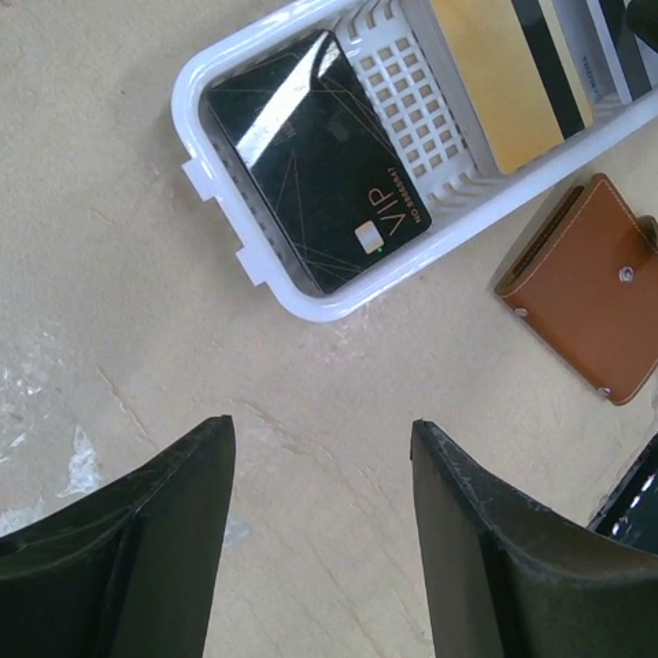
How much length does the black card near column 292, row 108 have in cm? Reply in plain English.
8.4 centimeters, roughly.
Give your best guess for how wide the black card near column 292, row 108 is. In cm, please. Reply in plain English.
5.4 centimeters wide.
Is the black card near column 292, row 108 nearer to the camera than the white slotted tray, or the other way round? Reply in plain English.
The black card is nearer.
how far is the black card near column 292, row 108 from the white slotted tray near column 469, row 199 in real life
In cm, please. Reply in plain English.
The distance is about 8.9 centimeters.
